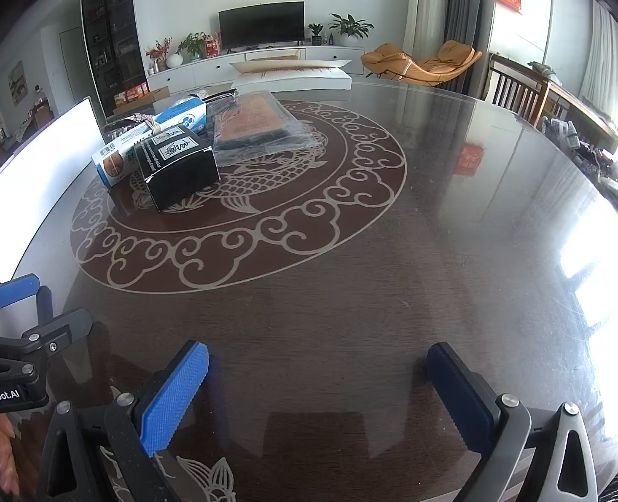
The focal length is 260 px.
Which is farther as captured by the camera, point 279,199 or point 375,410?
point 279,199

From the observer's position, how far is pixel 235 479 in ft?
0.242

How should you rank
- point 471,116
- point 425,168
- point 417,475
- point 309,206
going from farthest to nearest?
point 471,116, point 425,168, point 309,206, point 417,475

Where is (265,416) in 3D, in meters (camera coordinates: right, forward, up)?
(-0.019, 0.094, -0.070)

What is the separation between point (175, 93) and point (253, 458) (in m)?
3.246

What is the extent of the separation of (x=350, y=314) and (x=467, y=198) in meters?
0.152

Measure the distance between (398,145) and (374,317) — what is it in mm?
196

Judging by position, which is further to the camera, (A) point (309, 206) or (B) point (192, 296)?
(A) point (309, 206)

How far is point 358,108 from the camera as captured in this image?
317 mm

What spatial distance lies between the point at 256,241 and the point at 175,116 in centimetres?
19.7

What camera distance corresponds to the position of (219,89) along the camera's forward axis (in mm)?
441

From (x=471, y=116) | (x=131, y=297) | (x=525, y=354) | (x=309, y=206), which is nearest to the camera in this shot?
(x=525, y=354)

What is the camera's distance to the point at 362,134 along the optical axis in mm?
257

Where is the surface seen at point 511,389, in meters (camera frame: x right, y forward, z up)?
(0.107, 0.090, -0.070)

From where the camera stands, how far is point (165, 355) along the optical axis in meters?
0.111

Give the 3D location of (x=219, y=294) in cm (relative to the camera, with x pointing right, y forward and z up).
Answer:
(-4.9, 13.4, -2.3)

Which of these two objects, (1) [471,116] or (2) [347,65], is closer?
(1) [471,116]

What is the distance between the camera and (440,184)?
0.199 metres

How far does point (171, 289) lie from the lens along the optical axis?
0.137m

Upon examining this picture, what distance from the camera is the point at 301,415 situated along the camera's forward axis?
0.310 ft

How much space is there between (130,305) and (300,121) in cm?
26.0

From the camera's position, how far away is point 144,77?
2051 millimetres
